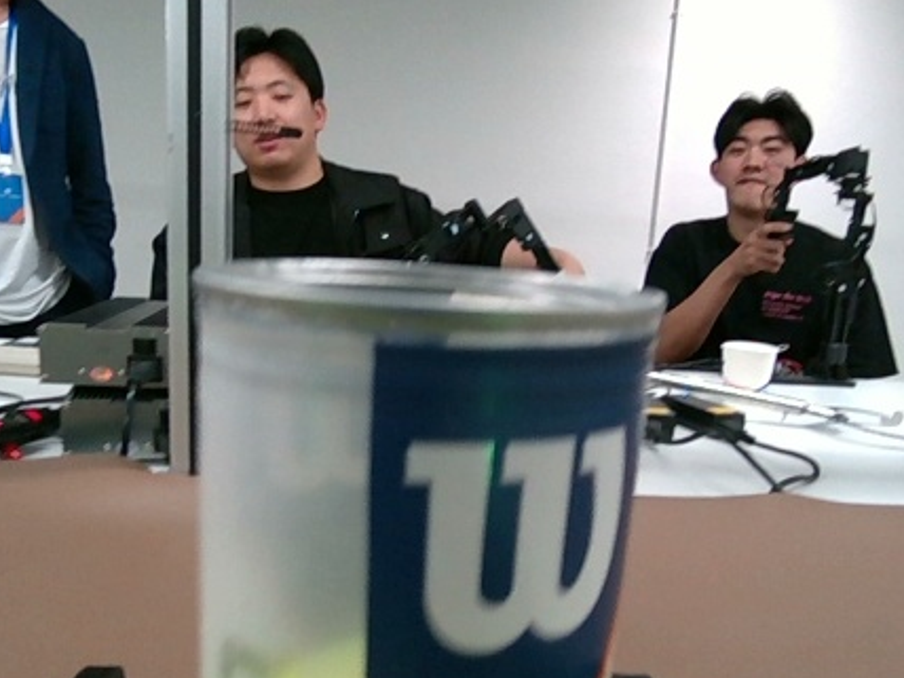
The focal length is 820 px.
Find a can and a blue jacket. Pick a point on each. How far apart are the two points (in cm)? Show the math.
Can: pixel (421, 431), depth ≈ 10.7 cm
Blue jacket: pixel (55, 79), depth ≈ 153.6 cm
Difference in the image plane ≈ 93.3 cm
Depth difference = 153.6 − 10.7 = 142.9 cm
Straight-line distance = √(difference in the image plane² + depth difference²) = √(93.3² + 142.9²) = 170.7 cm
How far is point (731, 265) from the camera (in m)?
1.507
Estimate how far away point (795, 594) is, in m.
0.522
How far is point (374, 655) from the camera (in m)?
0.114
